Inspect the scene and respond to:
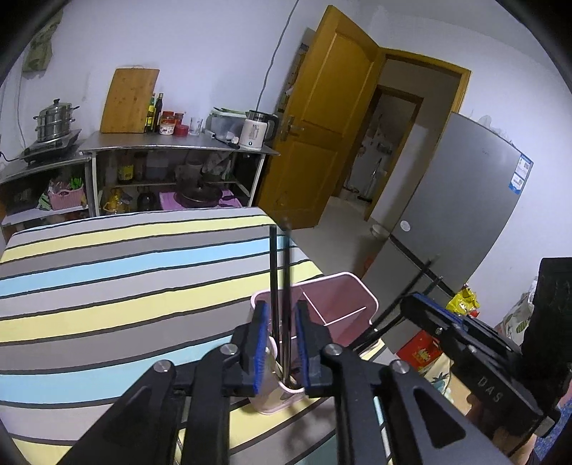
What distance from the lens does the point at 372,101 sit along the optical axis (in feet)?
8.587

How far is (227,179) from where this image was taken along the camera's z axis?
1569 mm

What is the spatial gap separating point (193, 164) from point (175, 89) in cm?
57.3

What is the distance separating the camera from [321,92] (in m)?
1.263

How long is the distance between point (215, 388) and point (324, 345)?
0.050m

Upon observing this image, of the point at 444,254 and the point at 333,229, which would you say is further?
the point at 333,229

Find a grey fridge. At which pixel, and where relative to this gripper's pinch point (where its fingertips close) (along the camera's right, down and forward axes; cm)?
(458, 215), offset (81.3, -19.7, 64.5)

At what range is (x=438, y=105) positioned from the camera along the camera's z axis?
1792 millimetres

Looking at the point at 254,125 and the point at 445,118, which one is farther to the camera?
the point at 445,118

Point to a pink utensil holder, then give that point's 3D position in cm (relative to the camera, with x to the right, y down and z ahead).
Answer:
(340,304), at (7.7, 7.4, 28.5)

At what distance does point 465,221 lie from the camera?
74.9cm

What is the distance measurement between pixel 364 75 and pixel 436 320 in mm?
2003

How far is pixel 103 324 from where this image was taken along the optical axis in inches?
8.93

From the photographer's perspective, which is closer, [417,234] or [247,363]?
[247,363]

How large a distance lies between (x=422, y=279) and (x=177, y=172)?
1.634 meters

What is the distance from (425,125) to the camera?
203.6cm

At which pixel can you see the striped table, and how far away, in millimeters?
[107, 279], 286 millimeters

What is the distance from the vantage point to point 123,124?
0.924m

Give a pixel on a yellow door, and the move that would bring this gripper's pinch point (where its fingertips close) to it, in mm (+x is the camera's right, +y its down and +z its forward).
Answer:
[322,118], offset (293, -1029, 1302)

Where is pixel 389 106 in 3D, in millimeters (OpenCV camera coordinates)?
(1675, -2258, 2623)

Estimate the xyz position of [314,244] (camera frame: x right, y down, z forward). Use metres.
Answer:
(0.286, -0.054, 2.029)
